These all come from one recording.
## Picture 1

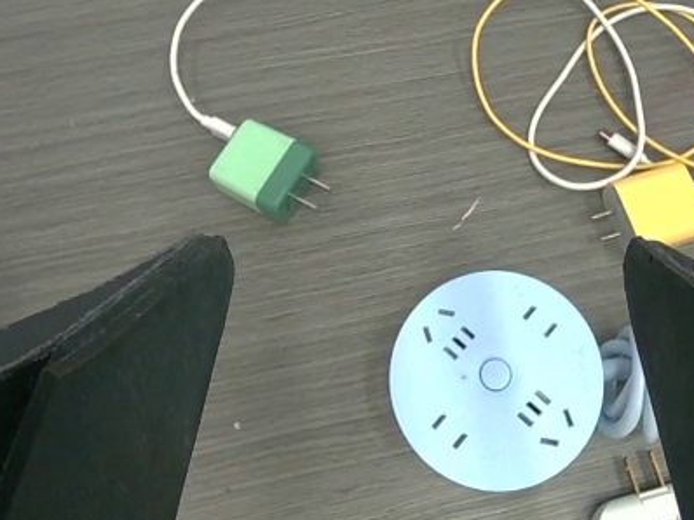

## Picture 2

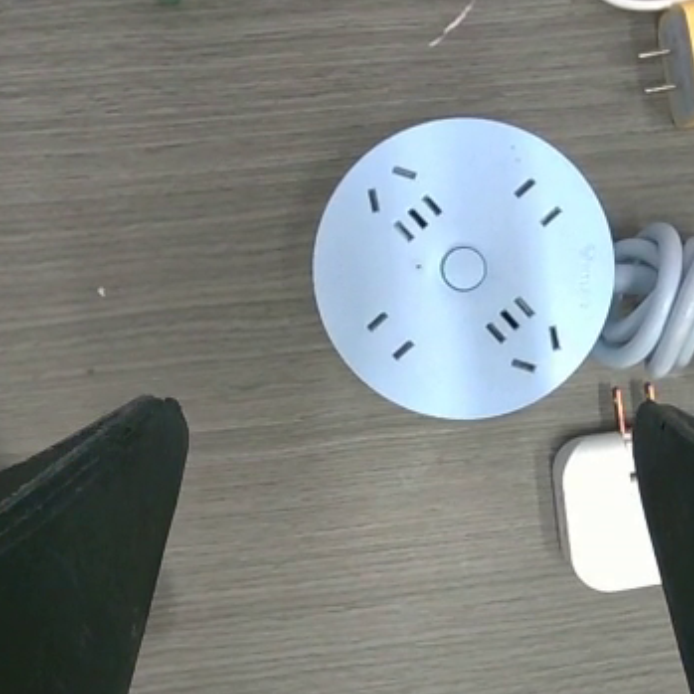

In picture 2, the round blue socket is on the right.
